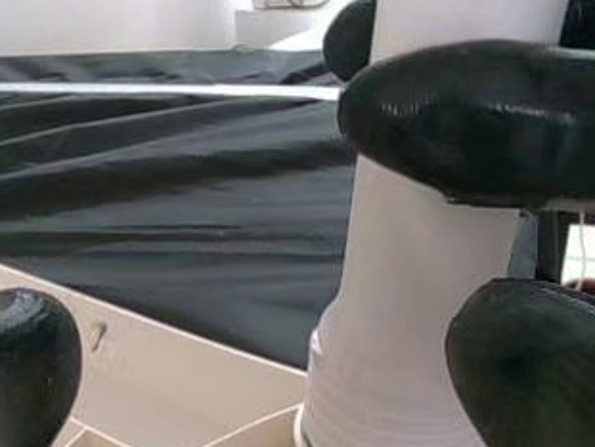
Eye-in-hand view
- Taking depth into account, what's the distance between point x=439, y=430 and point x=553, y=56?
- 96 mm
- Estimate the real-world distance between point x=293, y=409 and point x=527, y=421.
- 143 mm
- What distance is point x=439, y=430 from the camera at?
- 193 mm
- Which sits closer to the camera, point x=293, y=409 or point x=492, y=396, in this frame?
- point x=492, y=396
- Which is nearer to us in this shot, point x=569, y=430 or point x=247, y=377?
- point x=569, y=430
